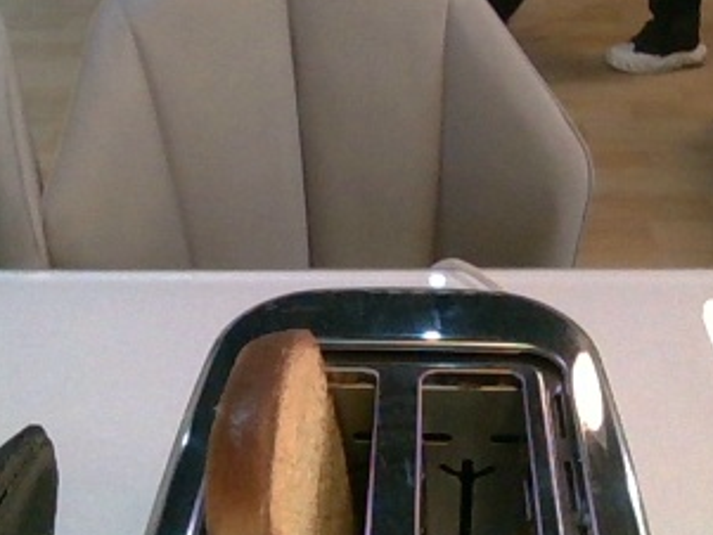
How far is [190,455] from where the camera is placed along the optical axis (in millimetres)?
312

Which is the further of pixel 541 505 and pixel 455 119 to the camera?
pixel 455 119

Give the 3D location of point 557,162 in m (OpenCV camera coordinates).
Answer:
(0.181, -0.095, 0.848)

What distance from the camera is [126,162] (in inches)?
32.70

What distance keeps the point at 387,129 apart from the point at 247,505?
691 millimetres

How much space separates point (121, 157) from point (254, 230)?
15.0 cm

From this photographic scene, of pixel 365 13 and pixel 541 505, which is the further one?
pixel 365 13

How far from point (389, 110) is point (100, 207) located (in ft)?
0.922

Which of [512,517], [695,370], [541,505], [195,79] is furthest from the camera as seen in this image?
[195,79]

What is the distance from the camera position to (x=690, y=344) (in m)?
0.653

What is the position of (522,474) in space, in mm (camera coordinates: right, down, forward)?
(57, 71, 322)

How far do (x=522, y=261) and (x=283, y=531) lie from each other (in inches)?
26.48

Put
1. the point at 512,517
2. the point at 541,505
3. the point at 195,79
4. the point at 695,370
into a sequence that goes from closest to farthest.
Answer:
the point at 541,505 → the point at 512,517 → the point at 695,370 → the point at 195,79

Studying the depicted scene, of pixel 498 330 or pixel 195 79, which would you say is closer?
pixel 498 330

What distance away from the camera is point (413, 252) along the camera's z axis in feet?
3.067

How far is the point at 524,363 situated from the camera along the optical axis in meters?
0.340

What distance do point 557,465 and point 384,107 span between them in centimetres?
62.9

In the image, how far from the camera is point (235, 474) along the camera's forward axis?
242mm

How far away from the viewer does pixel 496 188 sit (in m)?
0.883

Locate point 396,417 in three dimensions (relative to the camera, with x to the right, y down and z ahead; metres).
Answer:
(0.014, 0.051, 0.323)

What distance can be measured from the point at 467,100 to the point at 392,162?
0.093 meters

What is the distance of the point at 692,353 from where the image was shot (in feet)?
2.111

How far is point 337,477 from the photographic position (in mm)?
303
